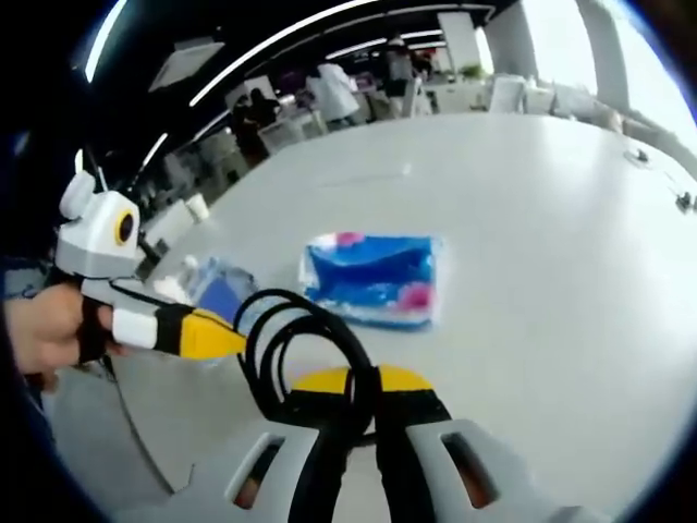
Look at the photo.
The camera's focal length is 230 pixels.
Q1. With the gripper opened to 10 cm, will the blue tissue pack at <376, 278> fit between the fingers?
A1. No

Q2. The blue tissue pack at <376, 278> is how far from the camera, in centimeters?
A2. Its depth is about 21.4 cm.

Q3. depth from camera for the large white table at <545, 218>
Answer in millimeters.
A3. It's about 214 mm away.

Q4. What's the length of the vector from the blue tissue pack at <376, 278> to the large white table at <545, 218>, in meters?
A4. approx 0.227 m

